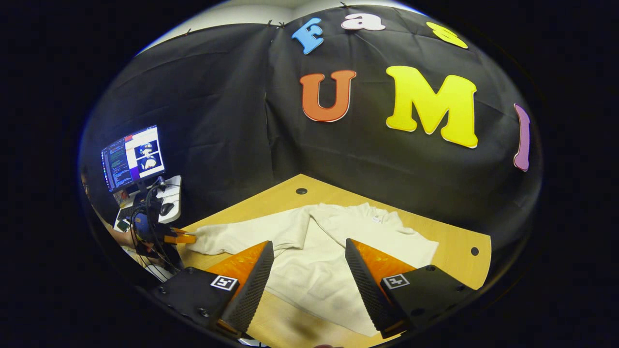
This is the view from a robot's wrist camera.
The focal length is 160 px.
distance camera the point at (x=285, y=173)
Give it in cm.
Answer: ~102.7 cm
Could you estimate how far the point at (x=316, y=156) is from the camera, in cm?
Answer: ~79.2 cm
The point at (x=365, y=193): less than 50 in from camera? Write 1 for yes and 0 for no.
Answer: 1
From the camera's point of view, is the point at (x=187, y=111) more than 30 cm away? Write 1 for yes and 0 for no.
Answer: 1
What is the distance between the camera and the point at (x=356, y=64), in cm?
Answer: ~47.0 cm
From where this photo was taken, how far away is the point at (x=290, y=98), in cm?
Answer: ~76.3 cm
